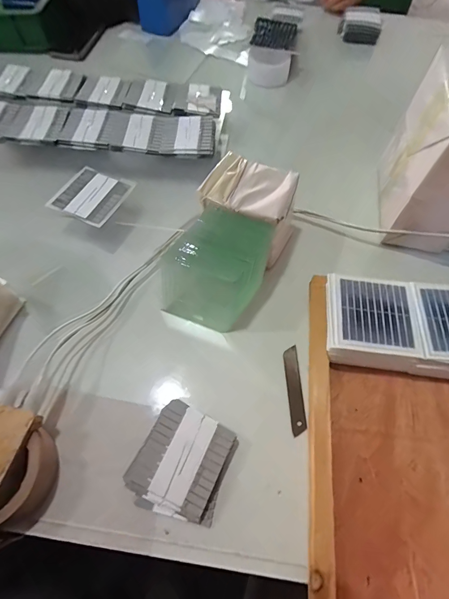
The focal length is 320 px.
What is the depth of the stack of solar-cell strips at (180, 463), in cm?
33.4
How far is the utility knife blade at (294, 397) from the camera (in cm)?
38.8
